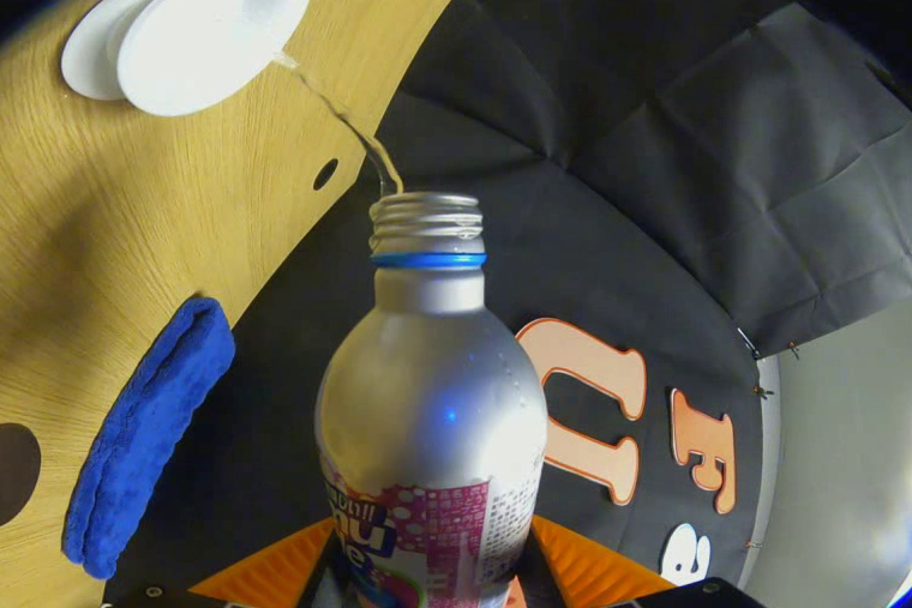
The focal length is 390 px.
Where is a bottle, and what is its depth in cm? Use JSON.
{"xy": [432, 434], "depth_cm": 8.0}
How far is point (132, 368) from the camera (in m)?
0.238
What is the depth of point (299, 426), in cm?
45.2
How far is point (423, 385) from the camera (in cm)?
8.2
